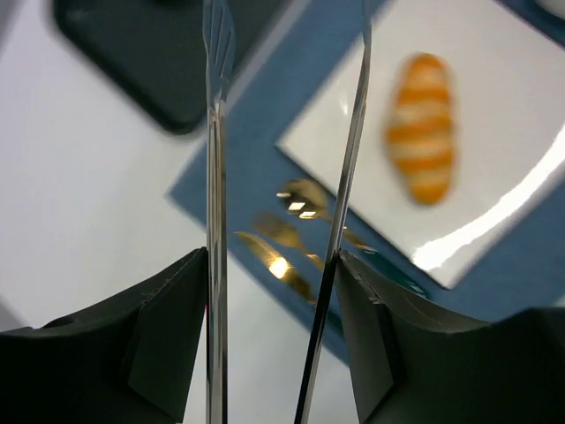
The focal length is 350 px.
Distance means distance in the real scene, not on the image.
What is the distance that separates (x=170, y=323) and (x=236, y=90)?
0.31 m

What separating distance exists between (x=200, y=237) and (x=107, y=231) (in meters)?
0.13

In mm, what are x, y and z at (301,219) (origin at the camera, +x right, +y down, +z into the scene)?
(16, 7, 363)

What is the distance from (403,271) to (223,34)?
0.30 meters

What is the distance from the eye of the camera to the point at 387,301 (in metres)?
0.09

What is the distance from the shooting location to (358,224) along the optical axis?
345 mm

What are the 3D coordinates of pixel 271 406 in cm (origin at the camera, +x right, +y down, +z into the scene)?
(-1.7, 23.0, 40.8)

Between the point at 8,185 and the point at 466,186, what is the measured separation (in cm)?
56.5

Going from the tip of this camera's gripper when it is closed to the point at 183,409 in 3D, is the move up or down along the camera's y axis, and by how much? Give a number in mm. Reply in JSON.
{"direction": "down", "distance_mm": 46}

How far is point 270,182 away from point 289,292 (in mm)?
122

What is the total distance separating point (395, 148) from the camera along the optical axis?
29.7 cm

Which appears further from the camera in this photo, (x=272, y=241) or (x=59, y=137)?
(x=59, y=137)

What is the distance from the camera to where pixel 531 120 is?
0.951ft

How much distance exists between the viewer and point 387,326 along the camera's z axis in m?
0.07

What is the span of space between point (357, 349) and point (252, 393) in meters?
0.36

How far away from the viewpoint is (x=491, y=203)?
30.4cm

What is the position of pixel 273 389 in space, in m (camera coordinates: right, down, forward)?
(-0.015, 0.208, 0.404)

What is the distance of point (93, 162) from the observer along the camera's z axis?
16.79 inches

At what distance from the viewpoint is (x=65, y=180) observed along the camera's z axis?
441 mm

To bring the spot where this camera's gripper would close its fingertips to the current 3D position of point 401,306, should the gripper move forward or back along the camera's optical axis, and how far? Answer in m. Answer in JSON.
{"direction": "back", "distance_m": 0.068}

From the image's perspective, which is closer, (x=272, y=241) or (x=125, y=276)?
(x=272, y=241)

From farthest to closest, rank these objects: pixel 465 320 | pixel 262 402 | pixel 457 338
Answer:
pixel 262 402
pixel 465 320
pixel 457 338

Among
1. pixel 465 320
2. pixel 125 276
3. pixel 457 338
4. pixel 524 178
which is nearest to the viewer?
pixel 457 338

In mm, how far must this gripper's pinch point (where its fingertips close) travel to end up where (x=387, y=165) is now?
213

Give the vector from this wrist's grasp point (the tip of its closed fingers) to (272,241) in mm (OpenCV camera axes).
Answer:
(-8, 13, 227)

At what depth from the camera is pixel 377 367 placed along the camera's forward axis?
0.08 meters

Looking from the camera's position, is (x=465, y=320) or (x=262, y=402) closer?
(x=465, y=320)
